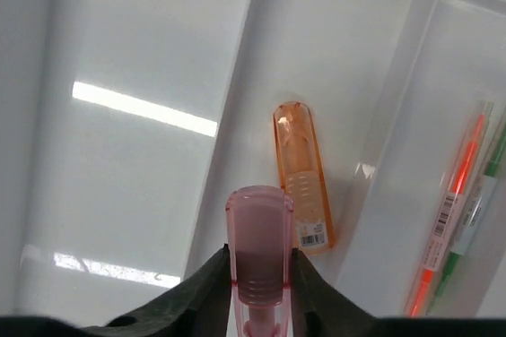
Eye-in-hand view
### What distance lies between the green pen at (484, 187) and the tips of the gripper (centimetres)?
14.3

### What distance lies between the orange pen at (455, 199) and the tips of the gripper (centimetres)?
12.9

